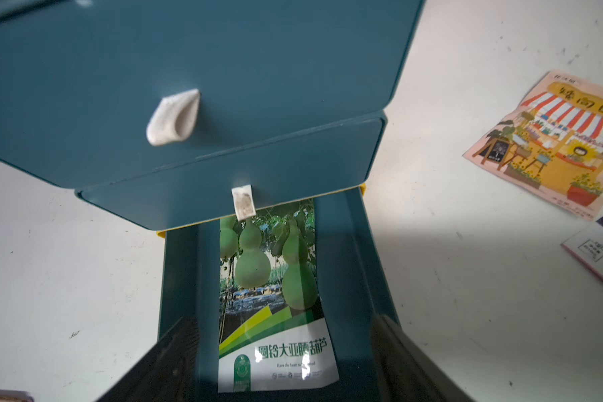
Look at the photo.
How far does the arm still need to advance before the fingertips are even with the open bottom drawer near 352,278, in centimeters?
About 10.9 centimeters.
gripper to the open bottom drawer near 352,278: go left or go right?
It's right for the open bottom drawer near 352,278.
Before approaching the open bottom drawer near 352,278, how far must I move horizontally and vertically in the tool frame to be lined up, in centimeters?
It's 7.1 centimeters right and 8.0 centimeters down.
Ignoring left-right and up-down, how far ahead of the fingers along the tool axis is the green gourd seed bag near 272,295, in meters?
Around 0.102 meters forward.
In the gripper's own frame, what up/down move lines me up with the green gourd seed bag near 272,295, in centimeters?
It's 9.7 centimeters down in the gripper's frame.
